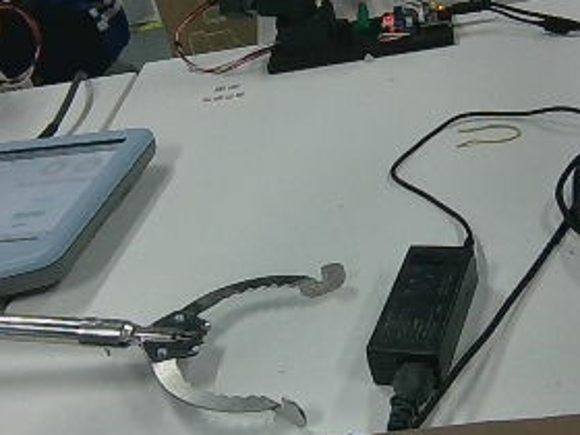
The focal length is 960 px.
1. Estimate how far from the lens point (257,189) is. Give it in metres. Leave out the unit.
0.815
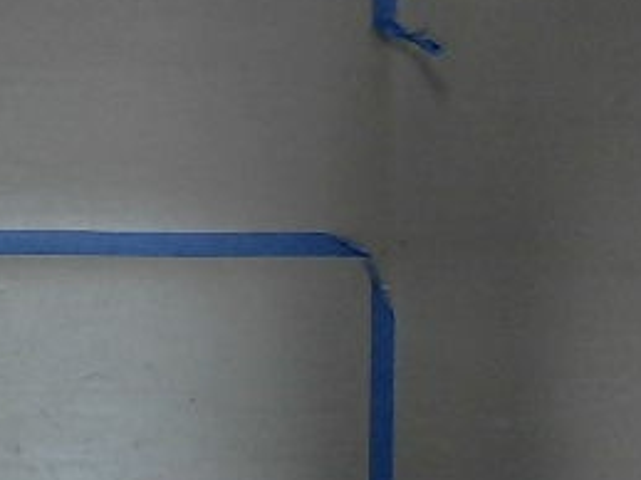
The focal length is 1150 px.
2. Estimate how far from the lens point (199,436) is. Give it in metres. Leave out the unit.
0.467
